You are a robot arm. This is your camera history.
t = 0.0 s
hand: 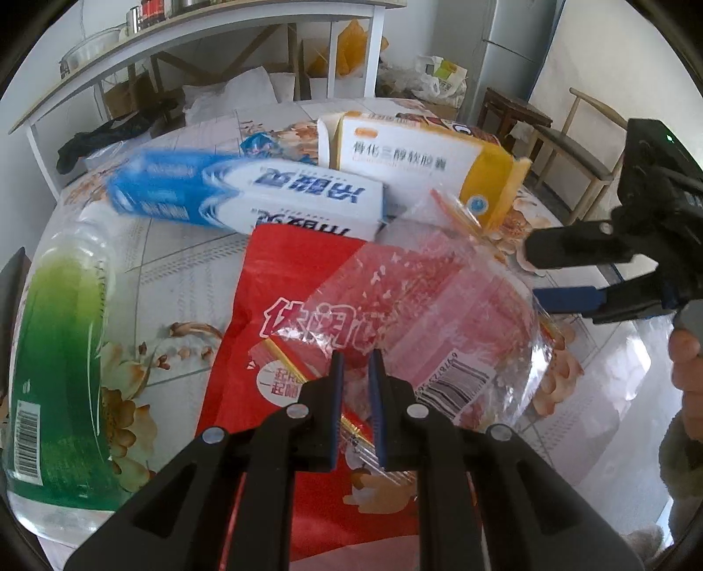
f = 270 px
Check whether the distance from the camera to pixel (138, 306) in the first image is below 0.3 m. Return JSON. {"result": true}
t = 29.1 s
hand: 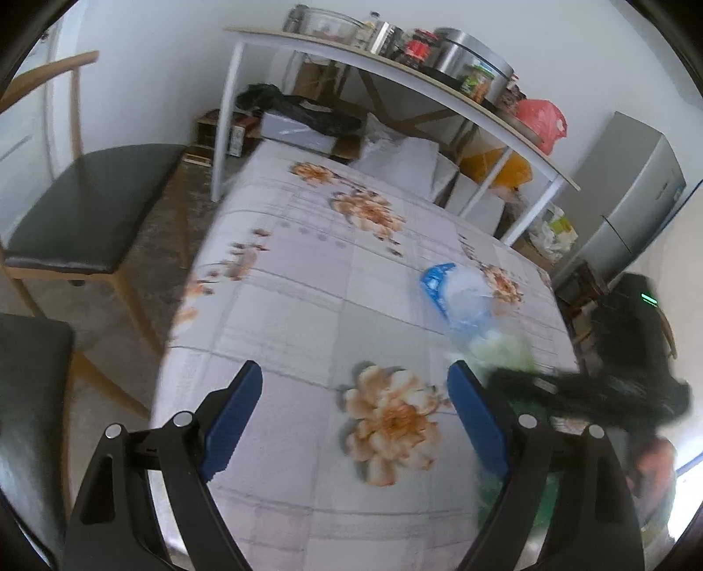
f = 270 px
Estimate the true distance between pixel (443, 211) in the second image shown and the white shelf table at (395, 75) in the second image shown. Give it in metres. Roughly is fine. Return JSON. {"result_m": 0.41}
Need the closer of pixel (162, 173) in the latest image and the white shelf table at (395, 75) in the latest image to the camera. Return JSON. {"result": "pixel (162, 173) in the latest image"}
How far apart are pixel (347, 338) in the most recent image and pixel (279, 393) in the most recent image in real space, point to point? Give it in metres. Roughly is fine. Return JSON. {"result_m": 0.08}
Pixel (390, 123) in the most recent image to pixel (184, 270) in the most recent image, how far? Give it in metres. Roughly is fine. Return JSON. {"result_m": 1.31}
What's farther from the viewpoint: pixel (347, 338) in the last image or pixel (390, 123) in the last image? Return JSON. {"result": "pixel (390, 123) in the last image"}
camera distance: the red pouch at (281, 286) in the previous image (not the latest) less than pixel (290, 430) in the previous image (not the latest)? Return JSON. {"result": false}
